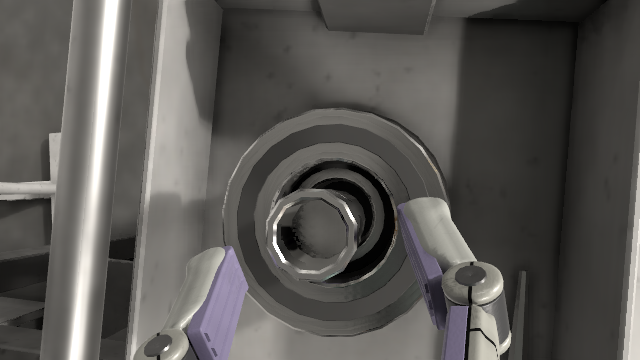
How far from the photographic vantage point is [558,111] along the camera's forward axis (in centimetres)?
27.2

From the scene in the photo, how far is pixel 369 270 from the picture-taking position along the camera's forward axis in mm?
192

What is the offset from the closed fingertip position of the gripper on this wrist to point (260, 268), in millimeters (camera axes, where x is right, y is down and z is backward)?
(-23, 10, -63)

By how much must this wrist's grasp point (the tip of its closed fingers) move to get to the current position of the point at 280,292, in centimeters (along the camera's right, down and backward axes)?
(-1.5, 1.9, -6.2)

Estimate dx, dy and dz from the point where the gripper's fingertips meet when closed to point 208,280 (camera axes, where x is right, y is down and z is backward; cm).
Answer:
(-2.9, 0.1, 0.4)

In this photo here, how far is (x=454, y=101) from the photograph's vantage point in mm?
280

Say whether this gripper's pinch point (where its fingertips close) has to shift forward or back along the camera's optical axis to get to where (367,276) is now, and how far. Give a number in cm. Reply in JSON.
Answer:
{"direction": "forward", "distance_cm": 5.8}

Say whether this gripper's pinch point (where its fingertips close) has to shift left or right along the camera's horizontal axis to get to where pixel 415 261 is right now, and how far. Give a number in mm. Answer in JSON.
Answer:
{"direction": "right", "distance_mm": 22}

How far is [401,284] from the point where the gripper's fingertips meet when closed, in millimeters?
66

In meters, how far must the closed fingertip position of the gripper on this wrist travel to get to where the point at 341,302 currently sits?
0.06

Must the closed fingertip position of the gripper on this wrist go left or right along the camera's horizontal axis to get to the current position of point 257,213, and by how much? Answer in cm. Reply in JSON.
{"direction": "left", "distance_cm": 2.5}

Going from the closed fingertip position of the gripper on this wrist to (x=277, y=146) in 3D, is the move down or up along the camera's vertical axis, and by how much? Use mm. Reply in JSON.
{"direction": "up", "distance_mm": 38}

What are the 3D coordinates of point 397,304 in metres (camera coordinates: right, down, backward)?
(0.030, 0.047, -0.184)

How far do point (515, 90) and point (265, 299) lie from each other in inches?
7.34

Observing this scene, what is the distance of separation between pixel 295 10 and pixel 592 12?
0.17 metres

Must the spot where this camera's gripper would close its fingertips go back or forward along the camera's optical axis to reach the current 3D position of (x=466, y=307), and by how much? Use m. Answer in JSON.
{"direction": "back", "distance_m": 0.037}

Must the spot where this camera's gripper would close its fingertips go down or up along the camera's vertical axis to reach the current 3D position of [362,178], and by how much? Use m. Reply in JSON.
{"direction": "up", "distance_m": 0.025}

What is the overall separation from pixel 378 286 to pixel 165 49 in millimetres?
147

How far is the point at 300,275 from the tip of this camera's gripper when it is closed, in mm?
12

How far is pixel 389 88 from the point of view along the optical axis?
285mm
